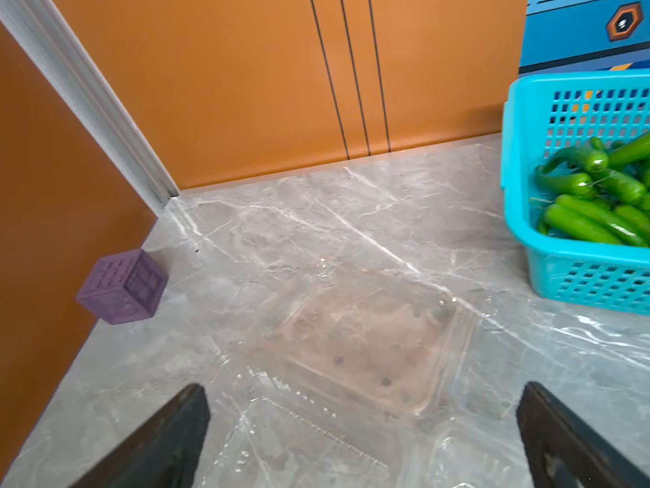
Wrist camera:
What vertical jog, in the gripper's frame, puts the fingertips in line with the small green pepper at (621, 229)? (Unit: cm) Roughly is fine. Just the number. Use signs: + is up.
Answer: -6
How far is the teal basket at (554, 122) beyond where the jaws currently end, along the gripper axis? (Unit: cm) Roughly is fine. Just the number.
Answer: 34
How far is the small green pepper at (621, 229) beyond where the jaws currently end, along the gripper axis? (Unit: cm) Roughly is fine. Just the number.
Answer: 20
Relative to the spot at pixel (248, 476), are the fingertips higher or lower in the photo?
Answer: Higher.
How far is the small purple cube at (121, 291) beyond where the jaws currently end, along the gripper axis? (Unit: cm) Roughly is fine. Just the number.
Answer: 21
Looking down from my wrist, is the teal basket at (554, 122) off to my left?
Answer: No.
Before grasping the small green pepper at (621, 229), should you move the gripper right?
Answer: Yes.
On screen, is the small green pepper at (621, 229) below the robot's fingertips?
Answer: No.
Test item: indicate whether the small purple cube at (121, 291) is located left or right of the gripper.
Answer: left
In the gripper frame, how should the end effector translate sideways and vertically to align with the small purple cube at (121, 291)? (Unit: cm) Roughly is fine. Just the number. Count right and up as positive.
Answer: [-26, -13]
